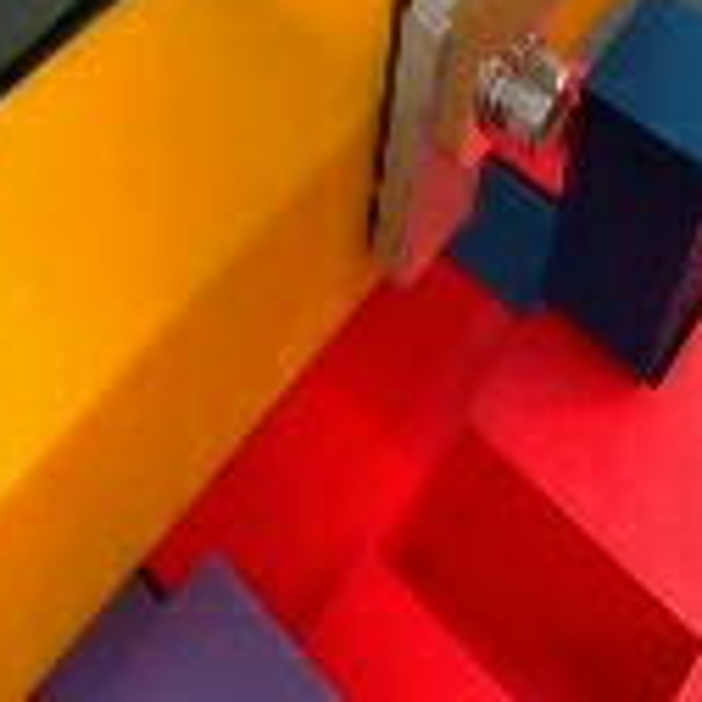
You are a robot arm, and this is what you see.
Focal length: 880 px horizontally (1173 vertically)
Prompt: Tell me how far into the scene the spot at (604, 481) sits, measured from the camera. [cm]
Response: 20.4 centimetres

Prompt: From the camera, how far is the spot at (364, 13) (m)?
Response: 0.124 metres

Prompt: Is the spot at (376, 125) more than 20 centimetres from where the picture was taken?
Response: no

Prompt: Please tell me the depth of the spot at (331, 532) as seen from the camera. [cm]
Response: 21.0 centimetres

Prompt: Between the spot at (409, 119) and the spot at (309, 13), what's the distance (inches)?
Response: 0.8 inches

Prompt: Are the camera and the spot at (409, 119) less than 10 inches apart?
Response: yes

